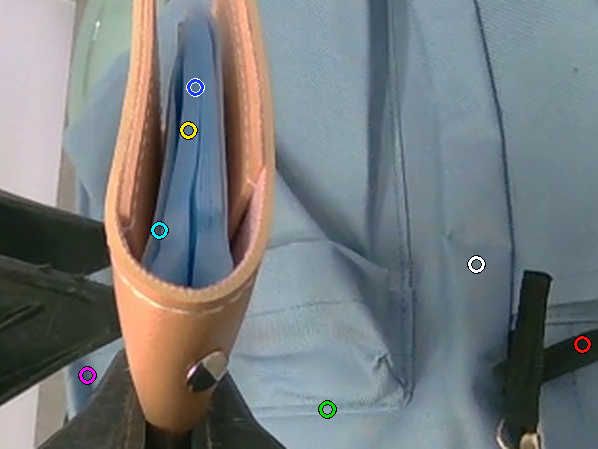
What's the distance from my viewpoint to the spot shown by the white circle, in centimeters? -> Around 26.5cm.
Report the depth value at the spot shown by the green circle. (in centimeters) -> Around 26.8cm.
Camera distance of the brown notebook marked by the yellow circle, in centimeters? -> Around 9.9cm.
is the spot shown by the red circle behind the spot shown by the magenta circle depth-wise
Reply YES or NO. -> NO.
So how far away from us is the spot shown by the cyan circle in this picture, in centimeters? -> Around 9.2cm.
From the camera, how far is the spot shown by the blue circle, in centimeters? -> Around 10.1cm.
